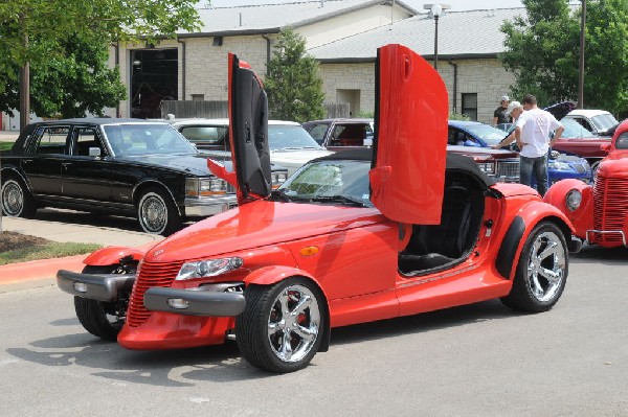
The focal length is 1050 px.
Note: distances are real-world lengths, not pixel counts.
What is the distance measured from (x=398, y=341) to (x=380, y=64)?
2.04m

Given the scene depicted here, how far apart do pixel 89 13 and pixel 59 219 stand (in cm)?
467

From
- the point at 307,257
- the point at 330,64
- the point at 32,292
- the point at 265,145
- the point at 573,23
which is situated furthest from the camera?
the point at 330,64

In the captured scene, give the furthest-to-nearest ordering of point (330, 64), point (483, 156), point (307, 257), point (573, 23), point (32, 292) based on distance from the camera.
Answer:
point (330, 64) → point (573, 23) → point (483, 156) → point (32, 292) → point (307, 257)

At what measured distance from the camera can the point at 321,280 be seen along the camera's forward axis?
282 inches

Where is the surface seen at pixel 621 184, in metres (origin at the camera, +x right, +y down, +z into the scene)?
(3.38, -0.27, 11.56)

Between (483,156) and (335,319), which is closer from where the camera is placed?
(335,319)

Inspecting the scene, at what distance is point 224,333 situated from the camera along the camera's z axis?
267 inches

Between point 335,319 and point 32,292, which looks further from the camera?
point 32,292

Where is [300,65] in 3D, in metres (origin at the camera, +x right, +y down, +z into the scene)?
(-0.49, -5.36, 39.22)

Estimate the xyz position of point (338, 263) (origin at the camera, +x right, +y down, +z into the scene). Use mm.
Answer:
(170, 384, 7273)

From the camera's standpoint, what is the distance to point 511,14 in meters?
45.1

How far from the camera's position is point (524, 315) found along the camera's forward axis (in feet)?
28.7

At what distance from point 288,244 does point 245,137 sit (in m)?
1.40

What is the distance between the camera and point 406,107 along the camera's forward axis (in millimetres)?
7492

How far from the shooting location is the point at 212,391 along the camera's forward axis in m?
6.34

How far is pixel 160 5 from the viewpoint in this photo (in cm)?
1355

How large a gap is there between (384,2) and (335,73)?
345 inches

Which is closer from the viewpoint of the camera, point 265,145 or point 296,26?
point 265,145

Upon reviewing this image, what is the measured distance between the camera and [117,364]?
7.10 metres

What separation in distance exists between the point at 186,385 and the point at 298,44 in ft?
110

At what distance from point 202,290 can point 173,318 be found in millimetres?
277

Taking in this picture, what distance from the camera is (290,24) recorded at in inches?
1742
